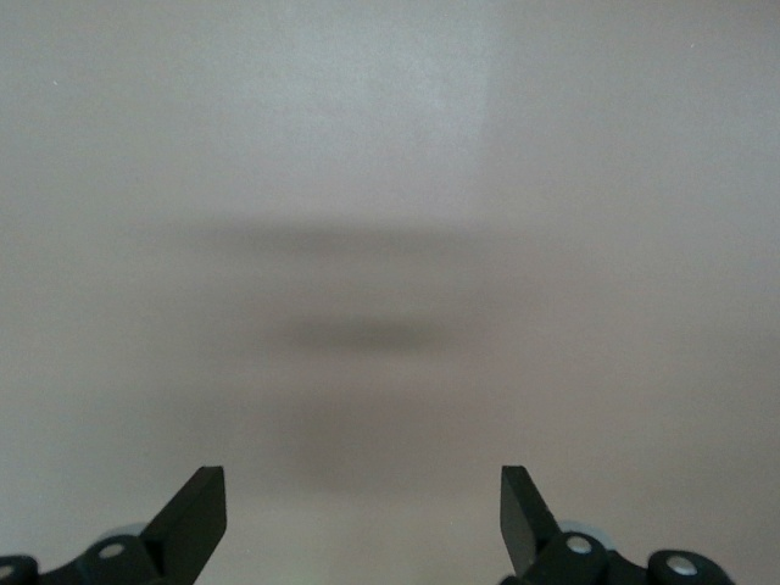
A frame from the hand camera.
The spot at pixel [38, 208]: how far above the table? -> 0.0 centimeters.
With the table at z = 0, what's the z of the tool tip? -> 32.4 centimeters.
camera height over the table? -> 46.4 centimeters.
